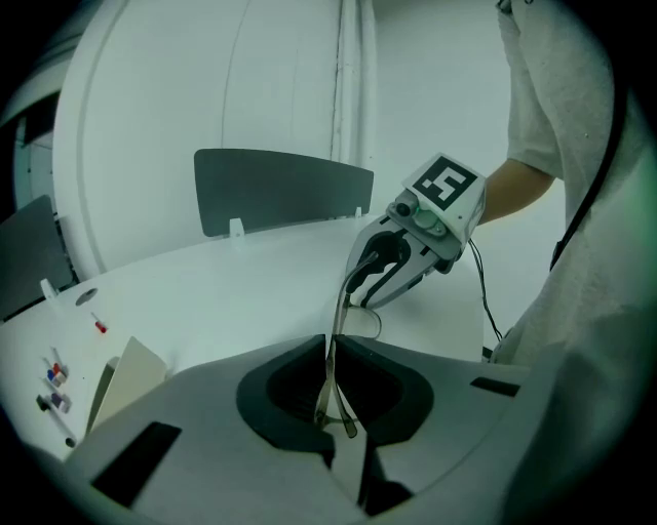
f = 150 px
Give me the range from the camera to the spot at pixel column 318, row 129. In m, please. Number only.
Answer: 0.606
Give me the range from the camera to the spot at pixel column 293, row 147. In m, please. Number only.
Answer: 0.564
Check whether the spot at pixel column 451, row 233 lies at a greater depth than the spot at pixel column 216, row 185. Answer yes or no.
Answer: No
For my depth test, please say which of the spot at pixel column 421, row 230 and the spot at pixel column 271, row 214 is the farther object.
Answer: spot at pixel column 271, row 214
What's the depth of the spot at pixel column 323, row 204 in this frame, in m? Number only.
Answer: 0.629
